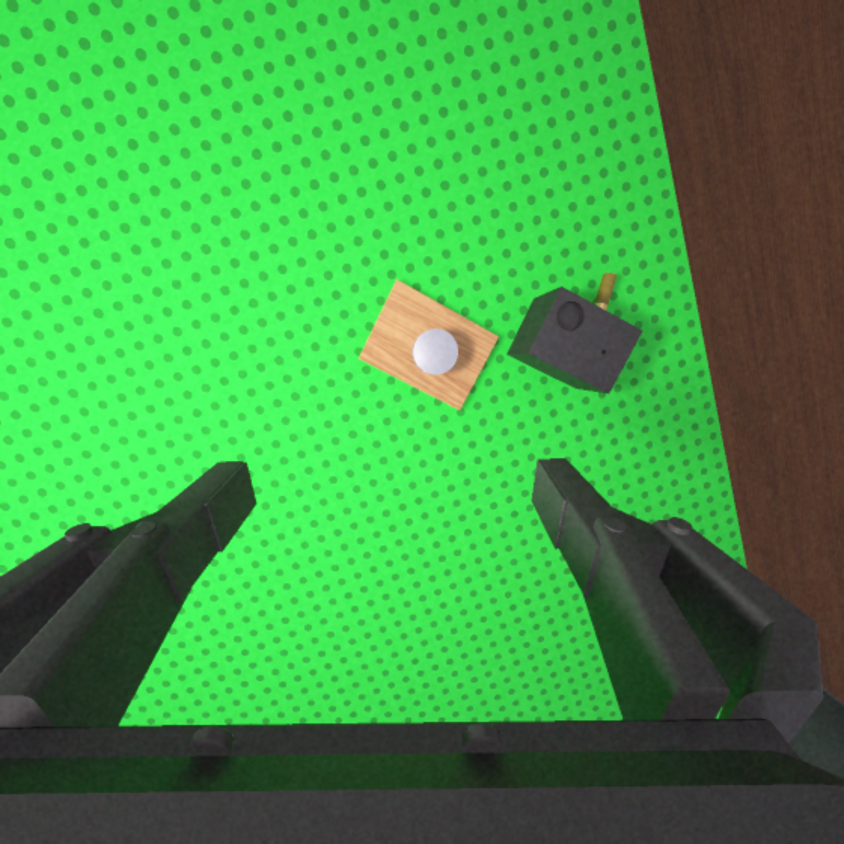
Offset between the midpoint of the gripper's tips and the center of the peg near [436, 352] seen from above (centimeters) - 6.7 centimetres
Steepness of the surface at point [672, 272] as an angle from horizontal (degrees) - 0°
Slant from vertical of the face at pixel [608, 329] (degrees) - 90°
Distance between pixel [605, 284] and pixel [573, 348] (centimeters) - 10.6 centimetres
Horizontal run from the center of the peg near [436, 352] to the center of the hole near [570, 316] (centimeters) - 12.8 centimetres
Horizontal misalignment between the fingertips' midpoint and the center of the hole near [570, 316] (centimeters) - 18.9 centimetres
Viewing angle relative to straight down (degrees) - 11°
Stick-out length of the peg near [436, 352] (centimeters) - 2.5 centimetres
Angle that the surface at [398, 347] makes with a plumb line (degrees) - 90°
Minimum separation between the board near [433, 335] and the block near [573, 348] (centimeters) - 1.9 centimetres
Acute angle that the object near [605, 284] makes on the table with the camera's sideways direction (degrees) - 77°
